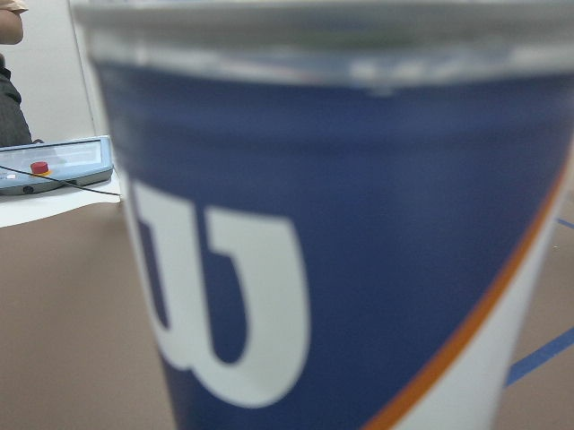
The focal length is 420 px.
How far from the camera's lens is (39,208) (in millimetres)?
723

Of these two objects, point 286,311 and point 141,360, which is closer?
point 286,311

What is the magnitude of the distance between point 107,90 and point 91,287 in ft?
0.602

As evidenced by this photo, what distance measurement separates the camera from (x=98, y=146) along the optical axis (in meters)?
0.934

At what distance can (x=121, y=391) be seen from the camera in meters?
0.270

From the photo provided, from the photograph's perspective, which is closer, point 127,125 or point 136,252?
point 127,125

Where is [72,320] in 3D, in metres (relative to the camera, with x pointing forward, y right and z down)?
(0.328, -0.170, 0.082)

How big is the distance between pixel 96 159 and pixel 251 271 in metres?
0.826

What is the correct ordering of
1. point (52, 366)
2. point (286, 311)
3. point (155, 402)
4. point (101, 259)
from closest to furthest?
point (286, 311)
point (155, 402)
point (52, 366)
point (101, 259)

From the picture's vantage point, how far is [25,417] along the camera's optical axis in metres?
0.252

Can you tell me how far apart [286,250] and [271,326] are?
0.091ft

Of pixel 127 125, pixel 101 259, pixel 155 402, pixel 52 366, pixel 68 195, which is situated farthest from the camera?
pixel 68 195

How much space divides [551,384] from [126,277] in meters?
0.343

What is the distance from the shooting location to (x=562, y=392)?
0.270m

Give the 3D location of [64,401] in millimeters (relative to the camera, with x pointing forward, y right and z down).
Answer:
(262, -141, 117)

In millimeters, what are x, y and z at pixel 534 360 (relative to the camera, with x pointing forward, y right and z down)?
(293, 175, 102)

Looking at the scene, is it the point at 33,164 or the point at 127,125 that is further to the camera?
the point at 33,164

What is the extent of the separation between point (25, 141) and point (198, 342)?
3.962ft

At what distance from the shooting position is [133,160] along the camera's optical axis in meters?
0.216

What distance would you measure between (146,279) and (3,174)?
602 mm

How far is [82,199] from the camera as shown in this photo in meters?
0.752

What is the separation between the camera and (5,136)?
1091 millimetres

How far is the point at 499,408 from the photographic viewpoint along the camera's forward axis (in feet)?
0.849
